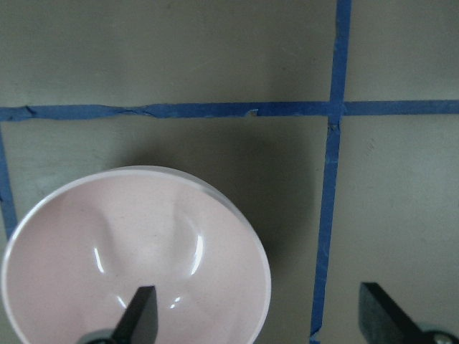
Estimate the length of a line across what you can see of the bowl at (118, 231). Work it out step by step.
Physical span: about 14.3 cm
Edges: (5, 255), (265, 255)
Apparent span = 265 - 5 = 260 px
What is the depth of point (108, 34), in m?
0.208
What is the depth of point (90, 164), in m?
0.232
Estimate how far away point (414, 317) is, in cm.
28.7
